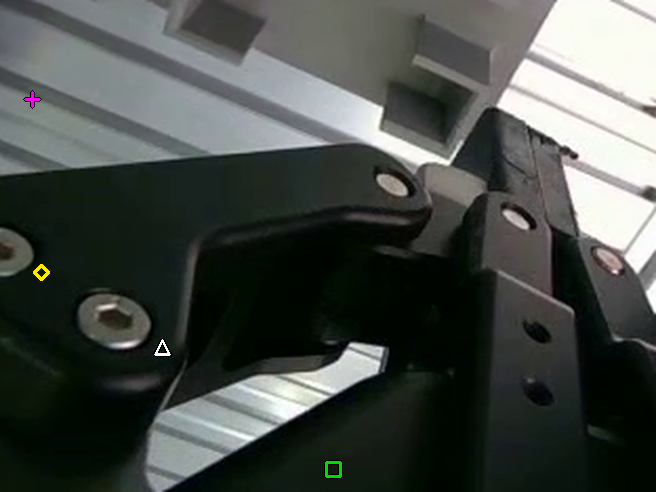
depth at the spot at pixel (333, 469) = 3 inches
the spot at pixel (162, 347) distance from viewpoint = 3 inches
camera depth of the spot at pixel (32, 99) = 16 inches
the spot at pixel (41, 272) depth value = 3 inches
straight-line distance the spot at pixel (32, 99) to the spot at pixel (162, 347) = 15 inches
